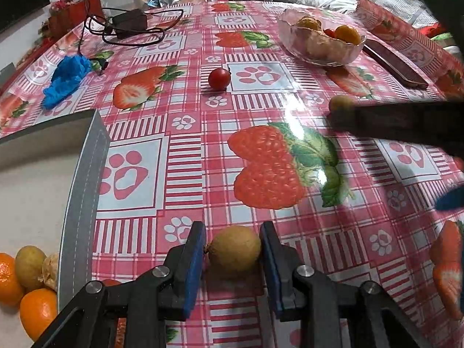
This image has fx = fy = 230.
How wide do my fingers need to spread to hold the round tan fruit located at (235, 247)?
27mm
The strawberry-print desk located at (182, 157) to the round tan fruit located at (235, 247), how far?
84mm
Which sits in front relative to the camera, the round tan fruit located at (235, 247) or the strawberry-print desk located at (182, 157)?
the round tan fruit
